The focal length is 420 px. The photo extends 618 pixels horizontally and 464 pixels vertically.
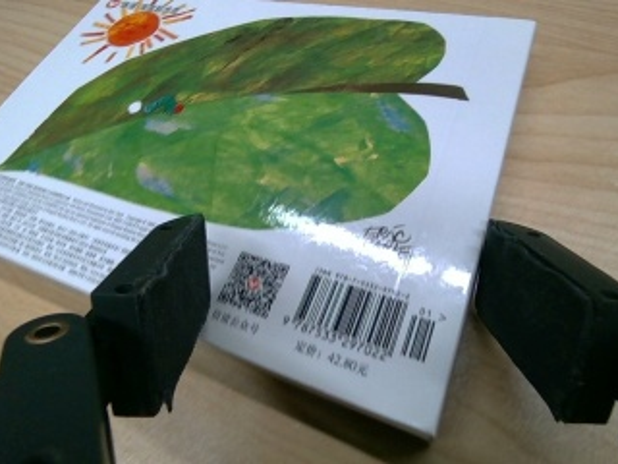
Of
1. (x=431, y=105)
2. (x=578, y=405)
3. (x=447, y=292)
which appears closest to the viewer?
(x=578, y=405)

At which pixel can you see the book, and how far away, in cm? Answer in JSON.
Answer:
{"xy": [265, 165], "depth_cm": 11.8}

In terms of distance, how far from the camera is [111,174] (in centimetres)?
12.9

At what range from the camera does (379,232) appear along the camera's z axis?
9.8 centimetres

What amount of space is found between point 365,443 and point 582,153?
4.10 inches

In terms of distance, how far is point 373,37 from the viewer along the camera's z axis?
0.147m

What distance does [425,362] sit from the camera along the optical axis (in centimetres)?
8.2

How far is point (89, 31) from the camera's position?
0.184 metres

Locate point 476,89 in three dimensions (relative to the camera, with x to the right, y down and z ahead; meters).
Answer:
(0.048, -0.041, 0.119)

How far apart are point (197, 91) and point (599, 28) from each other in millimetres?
145

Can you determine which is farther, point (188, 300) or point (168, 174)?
point (168, 174)

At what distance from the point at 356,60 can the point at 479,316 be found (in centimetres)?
9.2

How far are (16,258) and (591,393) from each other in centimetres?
14.2

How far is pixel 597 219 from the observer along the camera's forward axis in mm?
115

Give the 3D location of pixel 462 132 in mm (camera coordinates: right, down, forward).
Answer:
(40, -26, 110)

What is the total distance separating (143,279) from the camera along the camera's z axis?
6.8 centimetres

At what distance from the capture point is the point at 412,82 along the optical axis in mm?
128

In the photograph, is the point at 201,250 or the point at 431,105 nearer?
the point at 201,250
